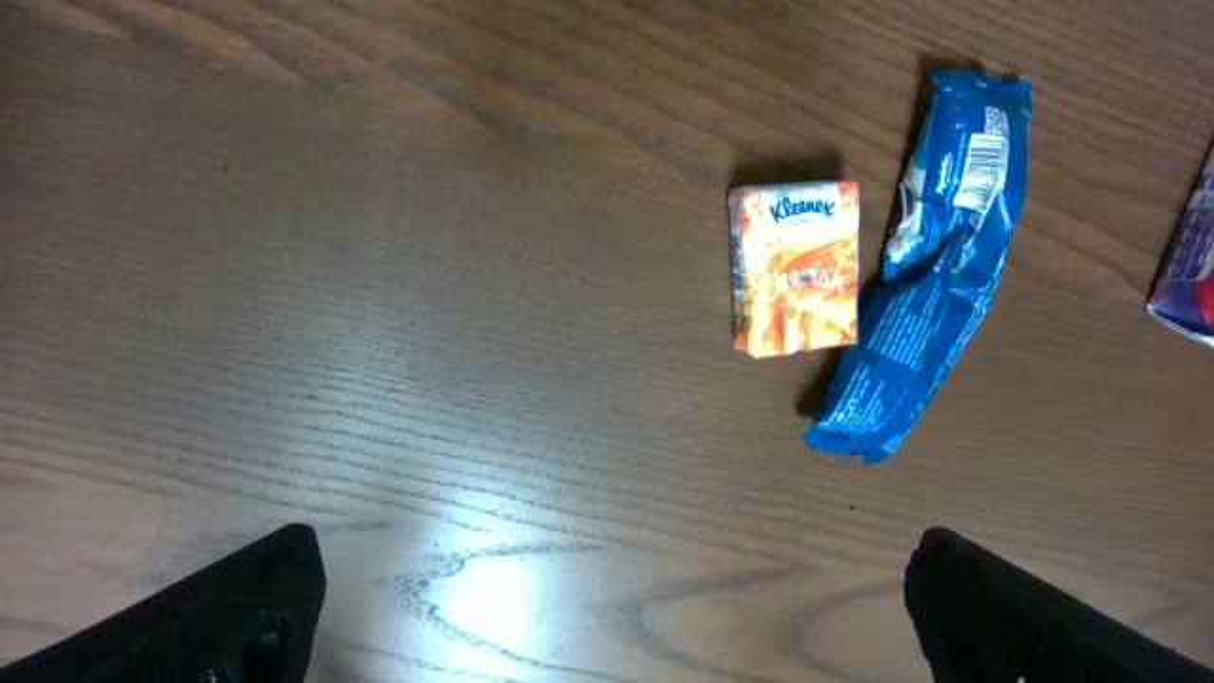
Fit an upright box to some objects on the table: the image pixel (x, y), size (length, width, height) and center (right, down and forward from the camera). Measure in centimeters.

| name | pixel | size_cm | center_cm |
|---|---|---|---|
| blue snack wrapper | [964, 181] | [18.5, 5.8, 3.7] | [14.7, -3.2, 29.0] |

